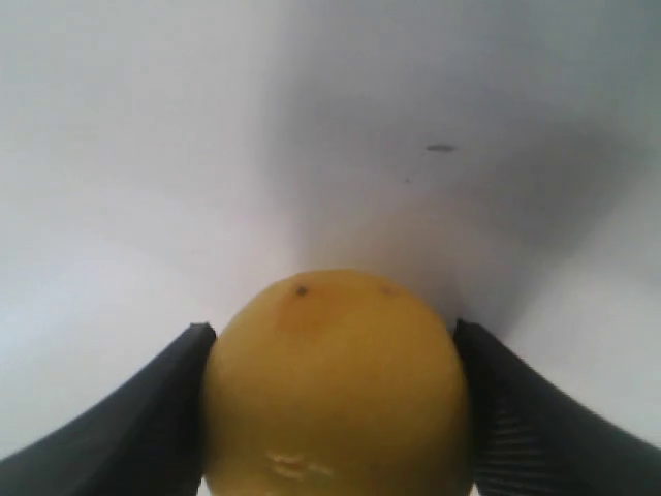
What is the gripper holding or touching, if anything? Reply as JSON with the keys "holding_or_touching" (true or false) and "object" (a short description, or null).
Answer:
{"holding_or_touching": true, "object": "rounded, orange-yellow object"}
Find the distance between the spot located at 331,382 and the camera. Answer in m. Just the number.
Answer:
0.083
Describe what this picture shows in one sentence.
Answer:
A close-up view of a rounded, orange-yellow object between two dark gripper fingers, above a pale surface with a couple of small dark marks.
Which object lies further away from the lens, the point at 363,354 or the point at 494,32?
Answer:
point at 494,32
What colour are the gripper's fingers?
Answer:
Black or very dark grey
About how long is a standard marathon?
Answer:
A standard marathon is about 42.2 kilometres long.
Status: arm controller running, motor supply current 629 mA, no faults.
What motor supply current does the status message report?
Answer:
629 mA
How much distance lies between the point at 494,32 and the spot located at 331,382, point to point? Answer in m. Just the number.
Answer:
0.079
